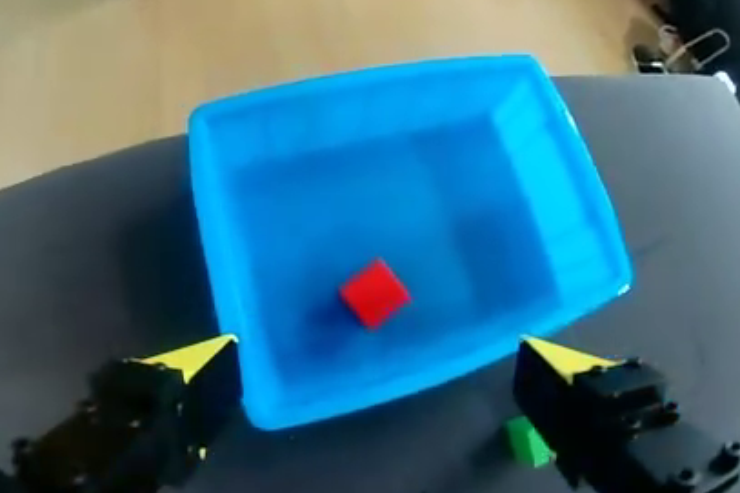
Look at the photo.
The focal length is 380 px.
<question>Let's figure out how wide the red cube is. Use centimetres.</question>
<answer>Roughly 3.2 cm</answer>
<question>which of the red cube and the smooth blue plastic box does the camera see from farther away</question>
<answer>The smooth blue plastic box</answer>
